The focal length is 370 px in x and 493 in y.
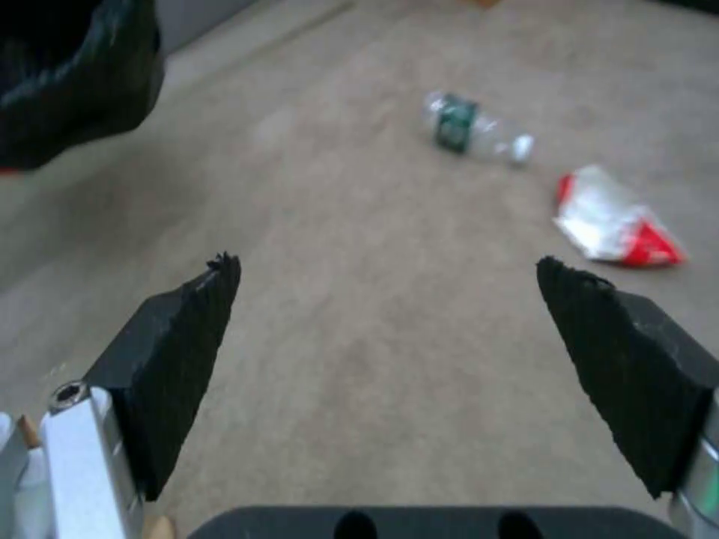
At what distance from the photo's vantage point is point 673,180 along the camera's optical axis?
557mm

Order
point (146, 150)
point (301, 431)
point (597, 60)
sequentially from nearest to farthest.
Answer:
point (301, 431) → point (146, 150) → point (597, 60)

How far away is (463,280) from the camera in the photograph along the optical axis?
1.500 ft

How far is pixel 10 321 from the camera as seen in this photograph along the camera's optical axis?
1.402 ft

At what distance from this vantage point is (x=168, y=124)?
64.7cm

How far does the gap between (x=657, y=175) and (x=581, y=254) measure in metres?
0.213

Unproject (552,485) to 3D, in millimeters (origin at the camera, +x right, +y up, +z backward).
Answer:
(173, -146, -331)

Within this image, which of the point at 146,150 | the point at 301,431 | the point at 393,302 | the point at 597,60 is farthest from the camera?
the point at 597,60

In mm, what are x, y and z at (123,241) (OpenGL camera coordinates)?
(-325, 31, -496)

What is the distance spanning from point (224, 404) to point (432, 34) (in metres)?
0.758

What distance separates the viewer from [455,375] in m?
0.389

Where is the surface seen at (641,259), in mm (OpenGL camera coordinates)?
(351, 11, -457)

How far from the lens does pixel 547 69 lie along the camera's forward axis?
2.452 ft

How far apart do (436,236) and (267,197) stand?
0.825 ft

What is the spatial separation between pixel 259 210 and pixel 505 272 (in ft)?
1.125

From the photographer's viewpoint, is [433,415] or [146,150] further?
[146,150]

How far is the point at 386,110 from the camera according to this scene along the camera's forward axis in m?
0.668

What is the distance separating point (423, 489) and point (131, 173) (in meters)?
0.555

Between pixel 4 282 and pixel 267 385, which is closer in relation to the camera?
pixel 267 385

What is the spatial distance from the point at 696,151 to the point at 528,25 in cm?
42.8

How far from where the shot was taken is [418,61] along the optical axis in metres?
0.770

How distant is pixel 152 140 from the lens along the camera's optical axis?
0.622 metres

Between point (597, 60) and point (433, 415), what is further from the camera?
point (597, 60)
